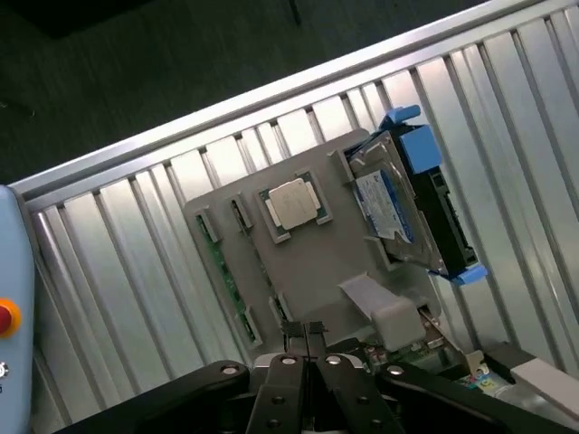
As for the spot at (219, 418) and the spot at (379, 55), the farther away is the spot at (379, 55).
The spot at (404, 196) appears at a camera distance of 23.8 cm.
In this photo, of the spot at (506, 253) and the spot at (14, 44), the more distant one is the spot at (14, 44).
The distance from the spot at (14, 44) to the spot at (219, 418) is 156.8 cm.
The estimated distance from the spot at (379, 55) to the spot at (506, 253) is 25.5 cm.
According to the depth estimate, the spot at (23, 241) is 33.3 cm from the camera.
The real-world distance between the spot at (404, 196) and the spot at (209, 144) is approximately 22.1 cm.
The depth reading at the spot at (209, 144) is 37.5 cm.
